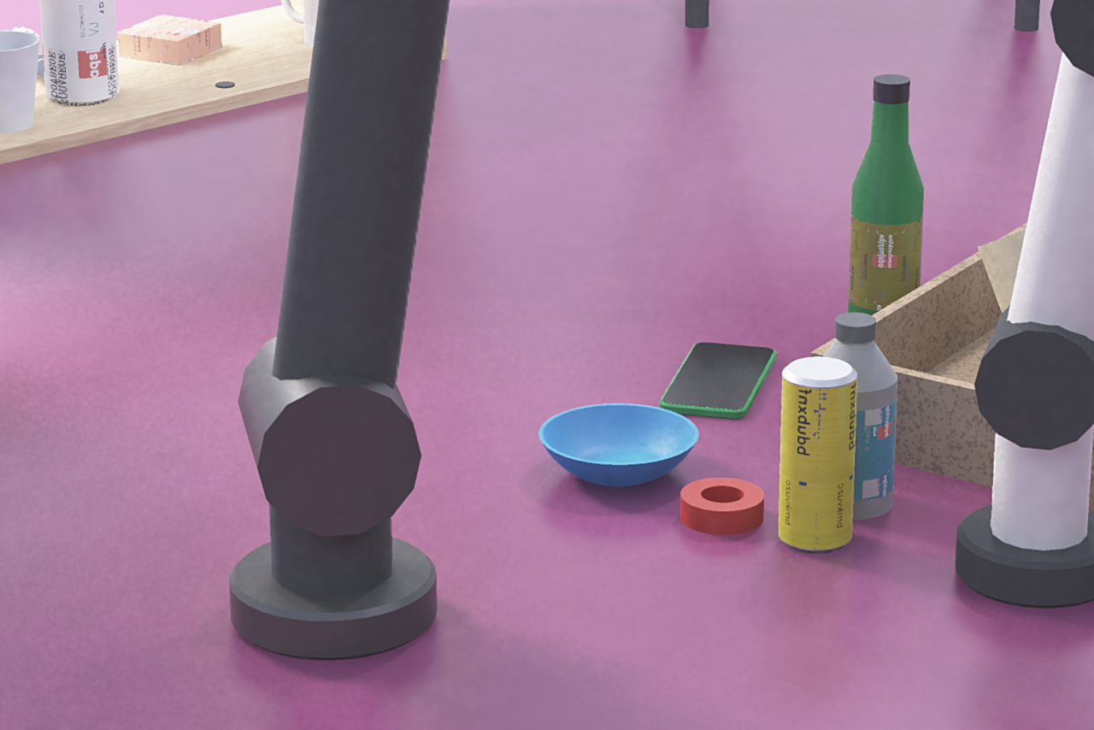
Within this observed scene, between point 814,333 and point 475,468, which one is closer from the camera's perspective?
point 475,468

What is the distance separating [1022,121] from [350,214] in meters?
1.39

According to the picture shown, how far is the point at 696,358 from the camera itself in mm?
2554

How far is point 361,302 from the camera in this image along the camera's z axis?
199.9 centimetres

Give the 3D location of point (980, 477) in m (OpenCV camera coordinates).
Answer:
(0.327, 0.085, 2.326)

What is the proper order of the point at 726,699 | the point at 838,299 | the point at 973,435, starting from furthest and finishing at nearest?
the point at 838,299 > the point at 973,435 > the point at 726,699

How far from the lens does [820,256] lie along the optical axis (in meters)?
2.82

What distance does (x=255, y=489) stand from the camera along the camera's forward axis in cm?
232.6

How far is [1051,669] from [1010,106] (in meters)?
1.32

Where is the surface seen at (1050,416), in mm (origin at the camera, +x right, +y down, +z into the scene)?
(340, 35, 2081)

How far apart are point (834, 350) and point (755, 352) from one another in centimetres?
32.2

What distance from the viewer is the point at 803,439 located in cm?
218.0

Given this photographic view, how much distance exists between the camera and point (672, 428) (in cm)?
237.5

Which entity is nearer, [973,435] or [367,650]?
[367,650]

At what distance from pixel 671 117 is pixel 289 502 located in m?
1.30

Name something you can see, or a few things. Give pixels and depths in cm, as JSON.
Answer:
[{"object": "phone", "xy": [719, 380], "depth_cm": 250.7}, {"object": "can", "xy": [817, 455], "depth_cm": 218.1}]

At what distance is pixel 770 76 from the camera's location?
3.38 meters

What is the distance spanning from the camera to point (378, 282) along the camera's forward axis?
199.9 centimetres
